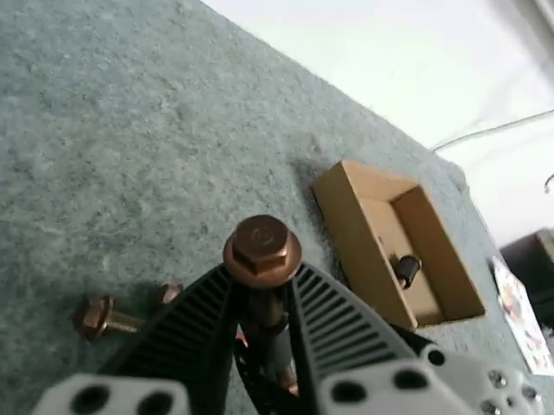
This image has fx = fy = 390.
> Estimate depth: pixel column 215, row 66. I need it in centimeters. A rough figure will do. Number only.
36
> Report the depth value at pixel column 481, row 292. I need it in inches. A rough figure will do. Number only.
19
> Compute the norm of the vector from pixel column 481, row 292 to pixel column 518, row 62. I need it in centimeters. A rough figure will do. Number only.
34
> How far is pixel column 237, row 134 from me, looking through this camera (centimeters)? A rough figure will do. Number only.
32
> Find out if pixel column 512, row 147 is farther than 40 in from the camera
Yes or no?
no
